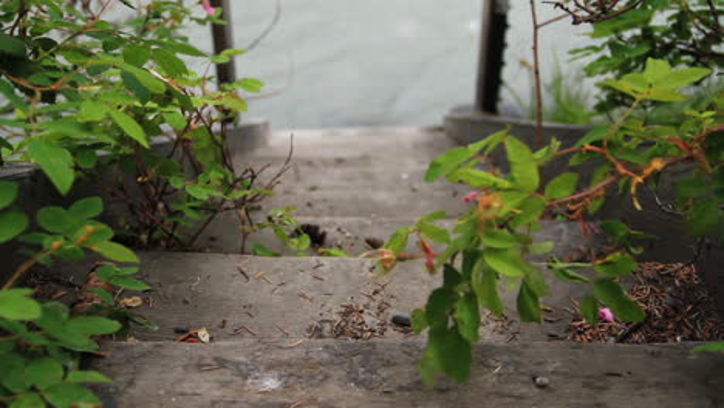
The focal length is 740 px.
Give me the depth of the weathered wood plank seen at 300,295. Use cm. A rough figure will do. Tell me briefly.
Answer: The weathered wood plank seen at 300,295 appears at a camera distance of 115 cm.
